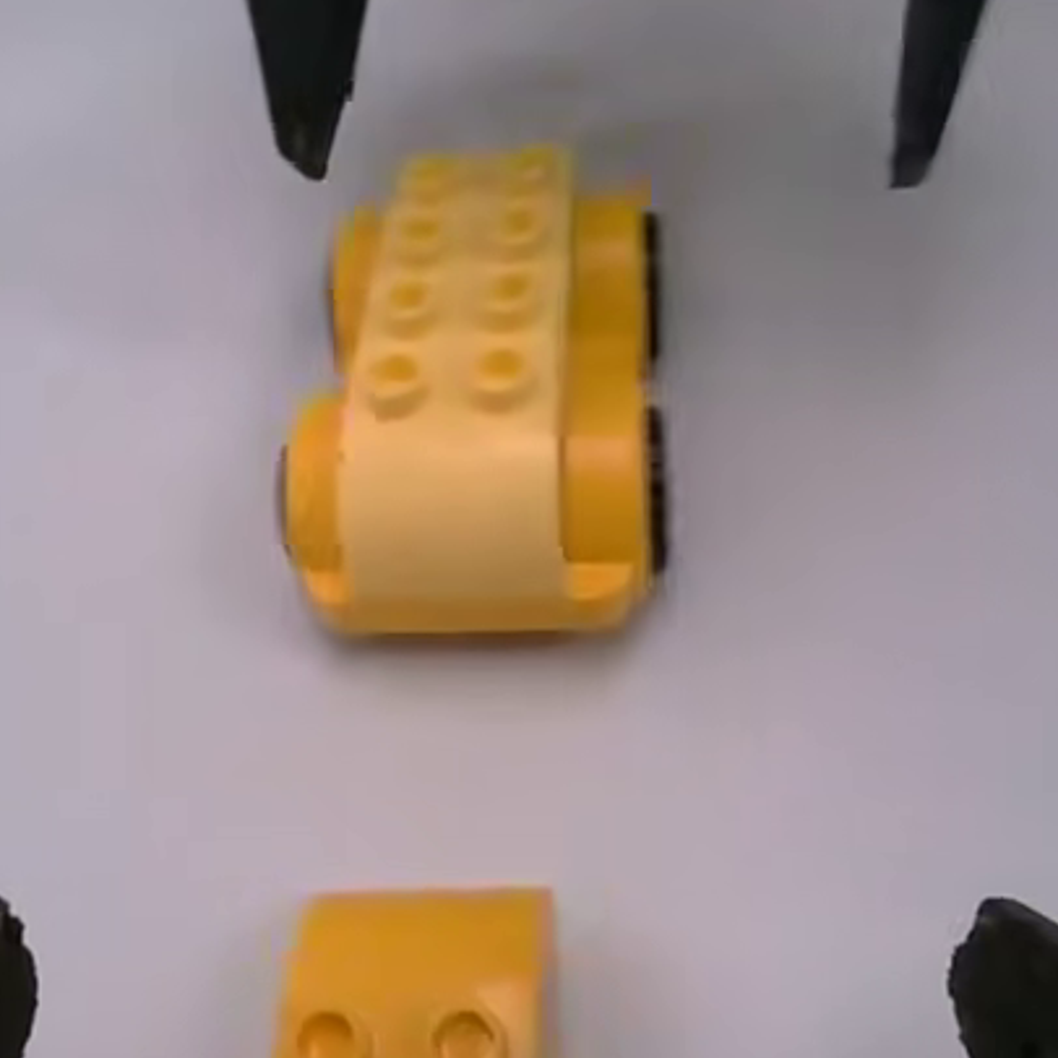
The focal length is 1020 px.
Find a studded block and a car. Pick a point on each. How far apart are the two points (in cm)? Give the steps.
Studded block: pixel (407, 1051), depth ≈ 11.6 cm
Car: pixel (462, 428), depth ≈ 14.4 cm
Gap across the image ≈ 7.6 cm
Depth gap = 14.4 − 11.6 = 2.8 cm
Total distance = √(gap across the image² + depth gap²) = √(7.6² + 2.8²) = 8.1 cm
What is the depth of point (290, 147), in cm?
16.8
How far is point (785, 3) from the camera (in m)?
0.260
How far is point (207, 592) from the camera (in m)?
0.186
